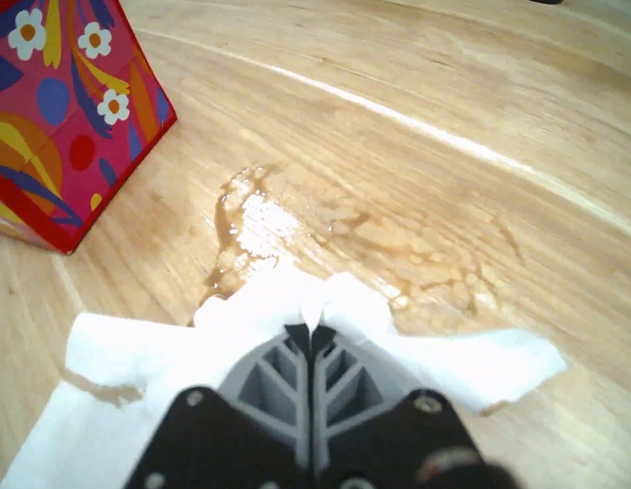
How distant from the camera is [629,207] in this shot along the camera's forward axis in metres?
0.133

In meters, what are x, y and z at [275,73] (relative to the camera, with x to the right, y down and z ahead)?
(-0.030, -0.130, 0.240)

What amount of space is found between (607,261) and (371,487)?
0.137m

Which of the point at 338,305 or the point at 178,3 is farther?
the point at 178,3

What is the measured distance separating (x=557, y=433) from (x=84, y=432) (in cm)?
17.7

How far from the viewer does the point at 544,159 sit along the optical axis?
157mm

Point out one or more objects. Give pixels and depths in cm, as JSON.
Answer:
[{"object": "spill", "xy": [228, 222], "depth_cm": 16.1}, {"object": "white tissue", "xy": [117, 362], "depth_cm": 12.9}]

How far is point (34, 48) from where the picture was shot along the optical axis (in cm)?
11.9

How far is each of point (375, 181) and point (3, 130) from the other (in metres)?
0.174

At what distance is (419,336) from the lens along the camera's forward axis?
0.386 ft

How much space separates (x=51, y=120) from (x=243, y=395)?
0.520 ft

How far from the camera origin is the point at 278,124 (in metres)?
0.201

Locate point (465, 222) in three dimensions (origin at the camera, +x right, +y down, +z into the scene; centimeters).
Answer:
(6.6, -1.0, 14.2)

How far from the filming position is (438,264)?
13.2cm

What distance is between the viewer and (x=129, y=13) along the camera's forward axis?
1.451 ft

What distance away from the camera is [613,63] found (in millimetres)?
206

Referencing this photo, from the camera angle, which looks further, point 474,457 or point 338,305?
point 338,305

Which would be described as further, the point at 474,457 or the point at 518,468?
the point at 518,468
